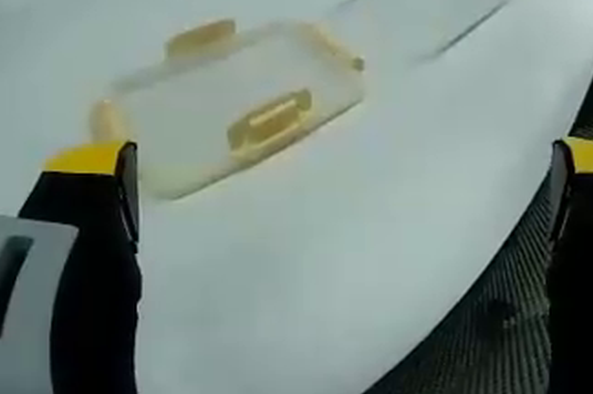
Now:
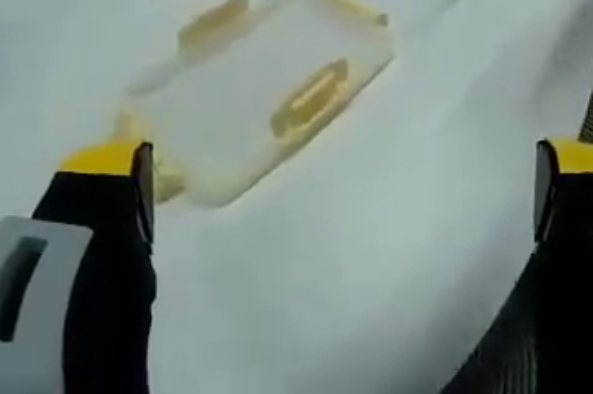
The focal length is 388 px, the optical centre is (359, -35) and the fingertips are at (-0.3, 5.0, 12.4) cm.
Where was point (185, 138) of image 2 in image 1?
[154, 136]
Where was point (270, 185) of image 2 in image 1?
[223, 190]
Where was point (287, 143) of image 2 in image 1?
[242, 156]
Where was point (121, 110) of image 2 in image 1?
[101, 99]
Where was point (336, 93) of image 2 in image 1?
[297, 121]
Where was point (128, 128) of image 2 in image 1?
[106, 117]
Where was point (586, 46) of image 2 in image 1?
[562, 116]
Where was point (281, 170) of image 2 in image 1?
[235, 179]
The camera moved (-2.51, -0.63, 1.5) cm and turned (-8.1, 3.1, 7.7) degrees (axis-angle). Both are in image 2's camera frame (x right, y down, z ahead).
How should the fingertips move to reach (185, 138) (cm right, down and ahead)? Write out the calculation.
Match in image 1: (154, 136)
Lens distortion: too large to triangulate
Depth ≈ 19.7 cm
Right of the camera ≈ -10.4 cm
Down from the camera ≈ 10.3 cm
Offset = (right, down, depth) - fingertips = (-10.4, 10.3, 19.7) - (-0.3, 5.0, 12.4) = (-10.1, 5.3, 7.3) cm
Would the fingertips close on that exact spot? no
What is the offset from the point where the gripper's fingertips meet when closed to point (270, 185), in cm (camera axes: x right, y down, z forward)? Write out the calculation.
Match in image 1: (223, 190)
Lens distortion: too large to triangulate
Depth ≈ 17.9 cm
Right of the camera ≈ -4.7 cm
Down from the camera ≈ 11.7 cm
Offset = (right, down, depth) - fingertips = (-4.7, 11.7, 17.9) - (-0.3, 5.0, 12.4) = (-4.4, 6.7, 5.5) cm
Would the fingertips close on that exact spot? no
